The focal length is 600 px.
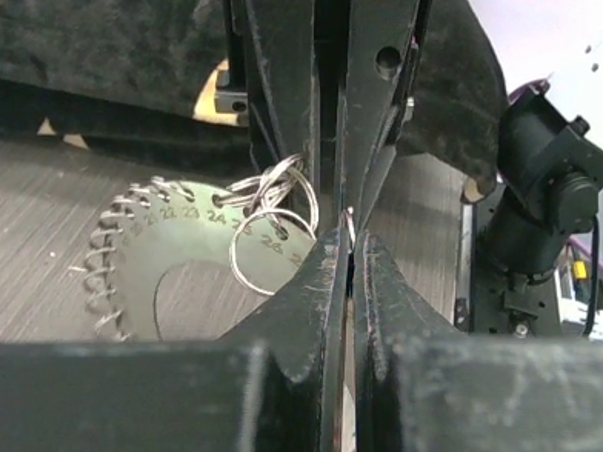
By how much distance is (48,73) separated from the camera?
432mm

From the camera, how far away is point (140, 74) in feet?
1.403

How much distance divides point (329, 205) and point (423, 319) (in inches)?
4.03

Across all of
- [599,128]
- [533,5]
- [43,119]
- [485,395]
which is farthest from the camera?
[533,5]

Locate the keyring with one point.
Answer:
(279, 186)

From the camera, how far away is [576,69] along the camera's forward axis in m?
0.385

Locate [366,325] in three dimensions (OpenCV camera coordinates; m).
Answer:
(0.010, 0.014, 0.088)

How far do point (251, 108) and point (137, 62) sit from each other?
239 mm

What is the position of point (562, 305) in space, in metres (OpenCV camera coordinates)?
(0.213, 0.065, 0.481)

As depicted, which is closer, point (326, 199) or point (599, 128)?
point (326, 199)

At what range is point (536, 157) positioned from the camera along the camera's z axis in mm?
397

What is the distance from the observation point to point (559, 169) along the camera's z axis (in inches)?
15.65

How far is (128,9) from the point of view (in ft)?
1.375

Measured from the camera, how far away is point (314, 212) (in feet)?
0.599

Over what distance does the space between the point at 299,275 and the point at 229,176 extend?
41.9 centimetres

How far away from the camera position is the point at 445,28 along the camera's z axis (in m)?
0.400

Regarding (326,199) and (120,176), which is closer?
(326,199)

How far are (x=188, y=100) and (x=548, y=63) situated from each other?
0.478 m
